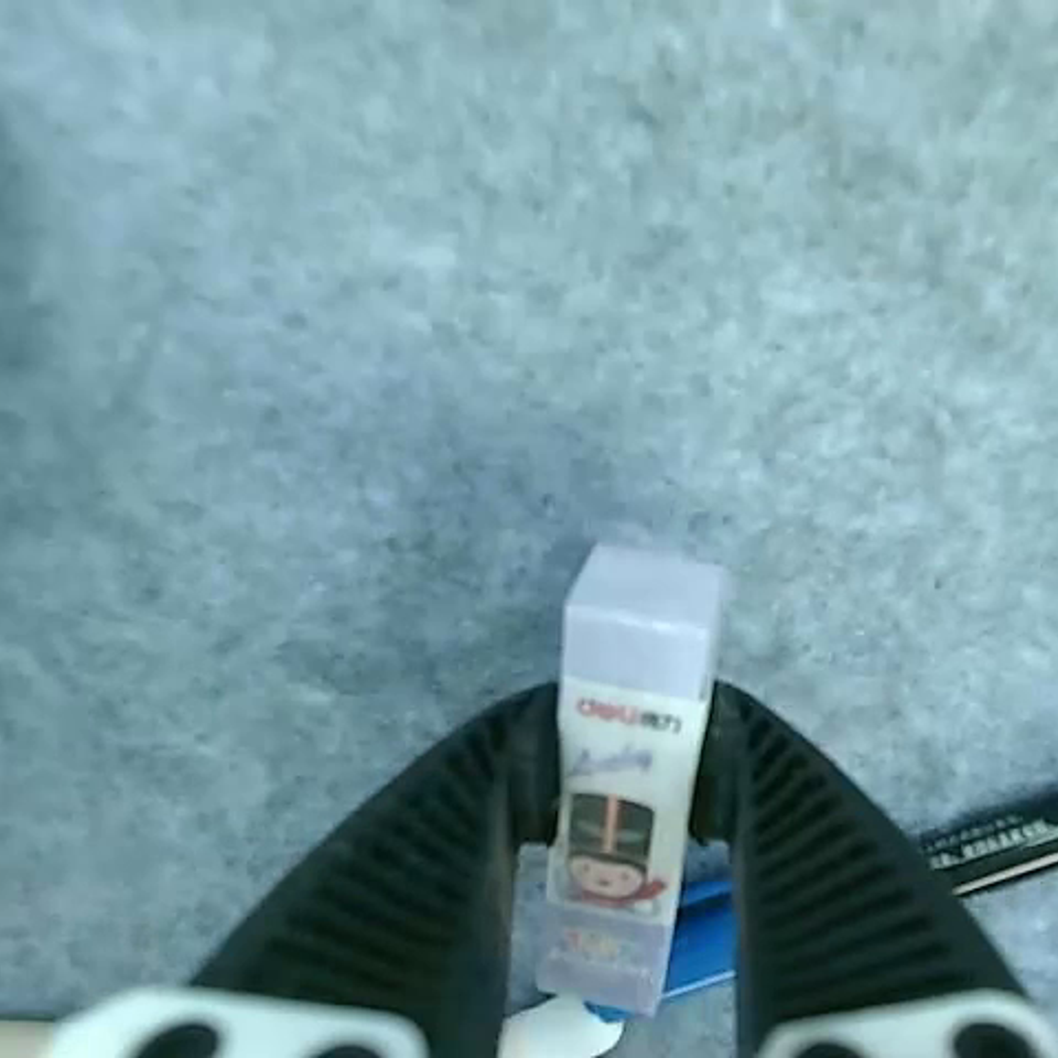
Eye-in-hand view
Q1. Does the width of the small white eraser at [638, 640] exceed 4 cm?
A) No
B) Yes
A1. A) No

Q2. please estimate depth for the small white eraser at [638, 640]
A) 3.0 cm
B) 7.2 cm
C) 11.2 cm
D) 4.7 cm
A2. C) 11.2 cm

